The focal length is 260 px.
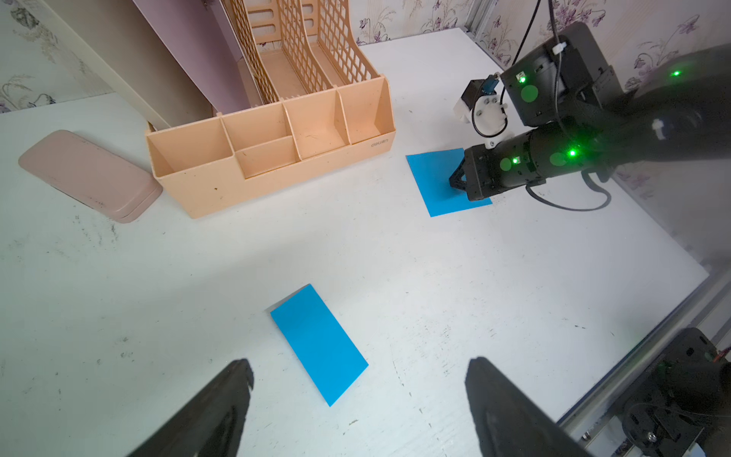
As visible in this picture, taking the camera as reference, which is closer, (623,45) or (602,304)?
(602,304)

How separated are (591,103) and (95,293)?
21.63 inches

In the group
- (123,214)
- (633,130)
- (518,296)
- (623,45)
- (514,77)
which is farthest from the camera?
(623,45)

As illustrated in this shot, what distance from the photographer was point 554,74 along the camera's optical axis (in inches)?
9.13

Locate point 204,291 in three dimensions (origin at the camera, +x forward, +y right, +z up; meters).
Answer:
(0.319, -0.195, -0.077)

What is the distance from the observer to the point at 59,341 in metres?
0.278

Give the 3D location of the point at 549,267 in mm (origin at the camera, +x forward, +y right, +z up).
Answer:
(397, 292, -62)

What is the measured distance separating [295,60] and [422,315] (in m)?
0.483

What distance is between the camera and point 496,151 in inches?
13.07

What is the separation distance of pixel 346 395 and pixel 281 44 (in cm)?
59.8

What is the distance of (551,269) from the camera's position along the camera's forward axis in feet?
1.301

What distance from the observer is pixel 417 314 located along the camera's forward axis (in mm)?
340

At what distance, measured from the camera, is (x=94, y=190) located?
1.070 ft

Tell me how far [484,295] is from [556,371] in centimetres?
12.0

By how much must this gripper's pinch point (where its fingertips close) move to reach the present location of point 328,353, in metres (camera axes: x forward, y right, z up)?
(0.210, -0.039, -0.092)

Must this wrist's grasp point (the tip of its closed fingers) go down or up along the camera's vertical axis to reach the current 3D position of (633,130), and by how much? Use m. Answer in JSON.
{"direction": "up", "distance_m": 0.121}

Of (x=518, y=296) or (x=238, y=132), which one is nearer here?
(x=238, y=132)

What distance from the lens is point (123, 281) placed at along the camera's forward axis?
31.1cm

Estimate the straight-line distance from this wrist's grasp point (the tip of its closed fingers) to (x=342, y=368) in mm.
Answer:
232

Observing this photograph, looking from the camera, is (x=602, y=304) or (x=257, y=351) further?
(x=602, y=304)

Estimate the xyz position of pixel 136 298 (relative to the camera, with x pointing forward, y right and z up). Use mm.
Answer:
(305, -268, -82)

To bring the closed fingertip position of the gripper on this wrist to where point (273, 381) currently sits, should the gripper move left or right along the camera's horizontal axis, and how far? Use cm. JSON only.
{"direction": "left", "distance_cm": 9.8}

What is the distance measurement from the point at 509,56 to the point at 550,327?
668mm

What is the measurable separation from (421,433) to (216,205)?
0.364m

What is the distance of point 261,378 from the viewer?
287 mm

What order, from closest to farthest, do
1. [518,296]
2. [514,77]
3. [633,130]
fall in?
[633,130]
[514,77]
[518,296]

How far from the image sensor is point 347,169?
0.427 metres
